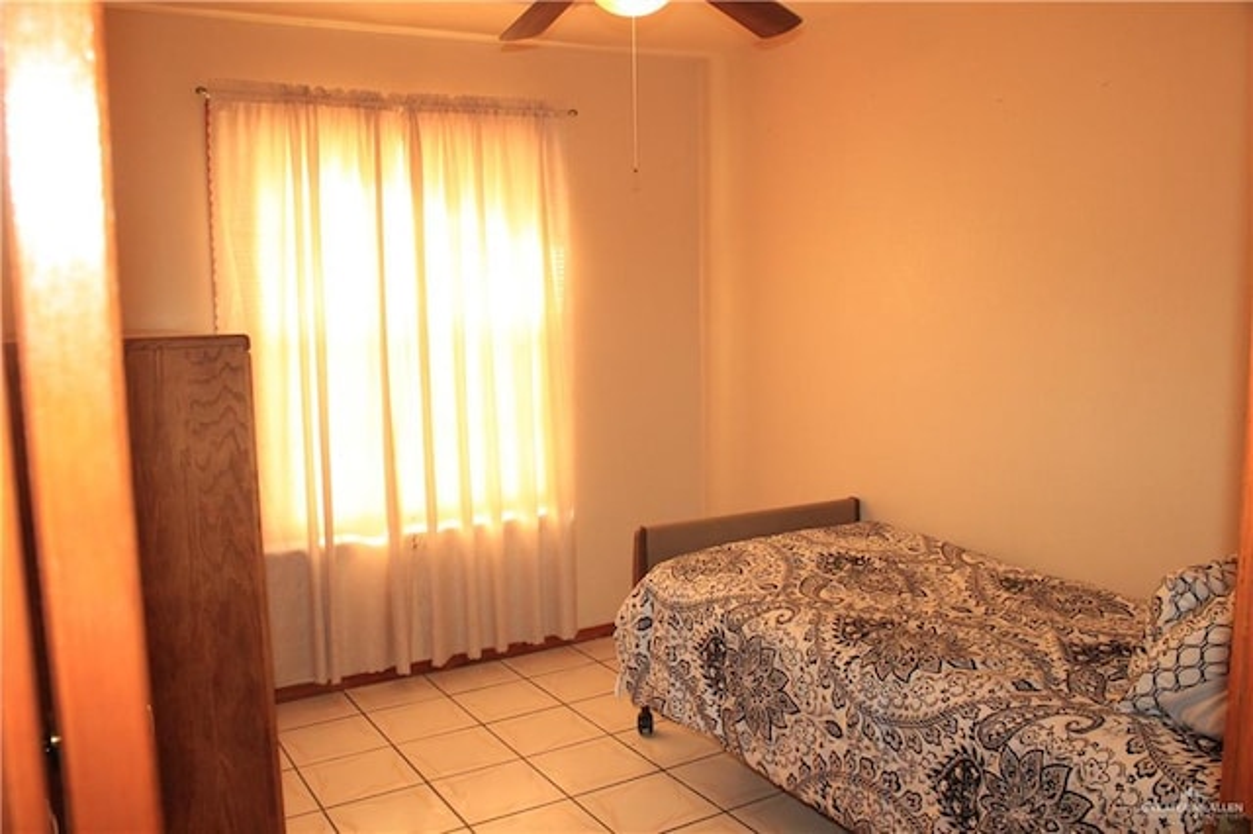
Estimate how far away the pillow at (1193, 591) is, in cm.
227.1
